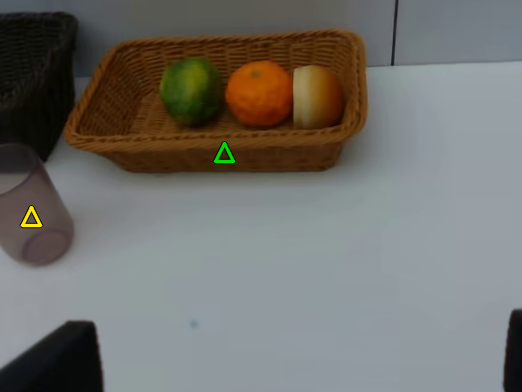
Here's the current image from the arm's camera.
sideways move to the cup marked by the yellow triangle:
7.6 in to the left
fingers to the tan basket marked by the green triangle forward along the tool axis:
13.8 in
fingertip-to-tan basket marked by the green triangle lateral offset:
2.2 in to the left
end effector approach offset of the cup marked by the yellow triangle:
10.8 in
